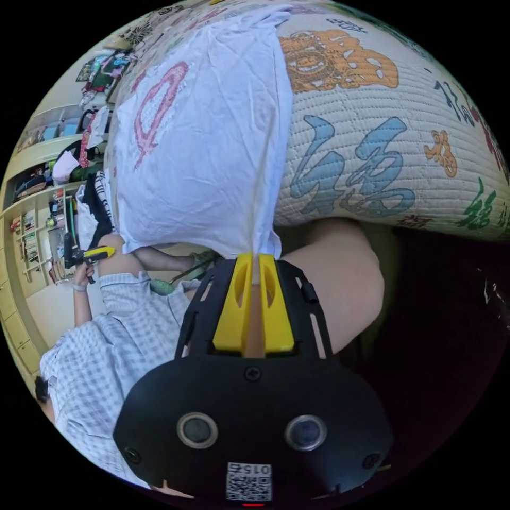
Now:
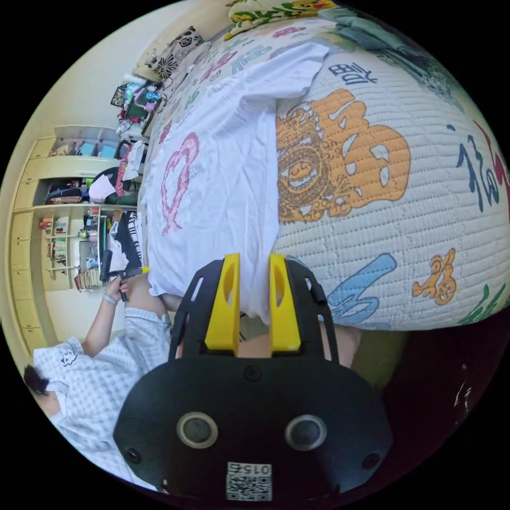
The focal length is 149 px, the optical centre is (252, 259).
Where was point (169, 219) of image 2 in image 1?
[144, 146]
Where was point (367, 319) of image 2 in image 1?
[395, 180]
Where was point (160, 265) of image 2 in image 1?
[131, 208]
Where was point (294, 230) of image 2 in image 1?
[308, 96]
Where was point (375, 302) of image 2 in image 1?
[400, 158]
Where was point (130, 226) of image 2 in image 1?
[97, 185]
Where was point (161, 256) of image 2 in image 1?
[133, 194]
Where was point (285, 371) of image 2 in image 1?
on the gripper
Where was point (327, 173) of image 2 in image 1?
[333, 65]
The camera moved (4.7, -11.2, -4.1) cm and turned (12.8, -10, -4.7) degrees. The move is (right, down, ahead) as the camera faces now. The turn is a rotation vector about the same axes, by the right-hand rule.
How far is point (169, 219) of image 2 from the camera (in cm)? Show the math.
Same point in image 1: (144, 146)
Lens distortion: too large to triangulate
Depth by eye ≈ 37.6 cm
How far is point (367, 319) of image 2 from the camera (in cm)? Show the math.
Same point in image 1: (395, 180)
Lens distortion: too large to triangulate
Depth by eye ≈ 12.4 cm
